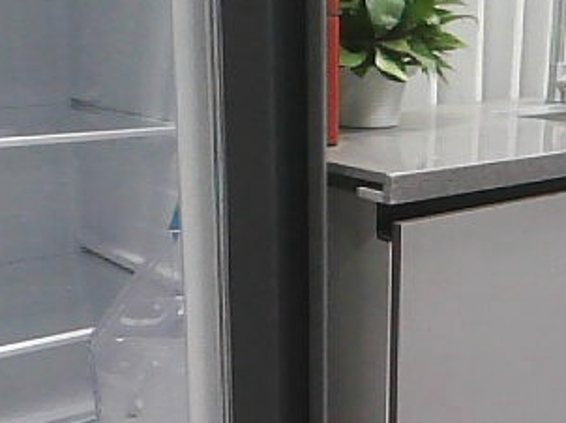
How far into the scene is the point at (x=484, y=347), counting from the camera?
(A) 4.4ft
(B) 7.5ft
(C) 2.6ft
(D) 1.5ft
A
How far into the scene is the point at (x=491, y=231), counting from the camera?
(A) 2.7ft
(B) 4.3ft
B
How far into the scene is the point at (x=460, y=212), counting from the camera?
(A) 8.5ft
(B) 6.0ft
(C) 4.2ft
C
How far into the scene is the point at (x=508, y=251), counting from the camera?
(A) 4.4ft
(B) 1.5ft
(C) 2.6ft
A
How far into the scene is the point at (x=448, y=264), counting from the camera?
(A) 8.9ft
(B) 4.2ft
B
